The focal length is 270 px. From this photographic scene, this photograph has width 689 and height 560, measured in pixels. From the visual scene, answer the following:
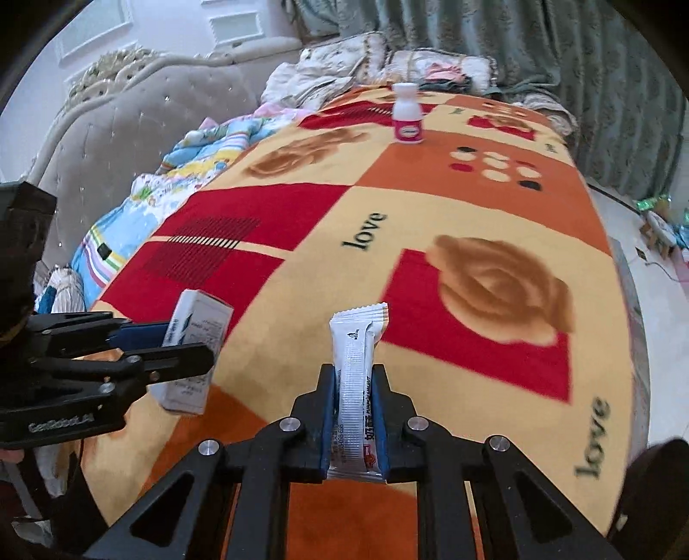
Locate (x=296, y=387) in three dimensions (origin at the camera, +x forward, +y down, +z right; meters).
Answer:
(0.166, 0.053, -0.033)

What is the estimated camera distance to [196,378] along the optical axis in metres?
0.133

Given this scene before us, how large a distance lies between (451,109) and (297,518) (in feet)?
2.557

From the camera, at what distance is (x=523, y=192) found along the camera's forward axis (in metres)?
0.253

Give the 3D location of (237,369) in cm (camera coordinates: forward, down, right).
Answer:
(18.1, 4.7, -8.1)

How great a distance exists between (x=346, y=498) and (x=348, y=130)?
549 millimetres

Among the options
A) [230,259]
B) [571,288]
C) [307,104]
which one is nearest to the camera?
[571,288]

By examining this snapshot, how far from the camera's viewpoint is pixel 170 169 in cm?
86.9

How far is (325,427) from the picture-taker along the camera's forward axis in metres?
0.079

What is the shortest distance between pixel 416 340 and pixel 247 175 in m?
0.388

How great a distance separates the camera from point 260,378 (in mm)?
174

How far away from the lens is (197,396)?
0.440 feet

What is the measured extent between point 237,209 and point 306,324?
0.736 ft

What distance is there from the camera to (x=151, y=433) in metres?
0.155

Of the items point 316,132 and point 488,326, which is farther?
point 316,132

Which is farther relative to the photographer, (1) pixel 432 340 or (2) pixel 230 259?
(2) pixel 230 259

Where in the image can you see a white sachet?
(357, 379)

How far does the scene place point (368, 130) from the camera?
422 millimetres
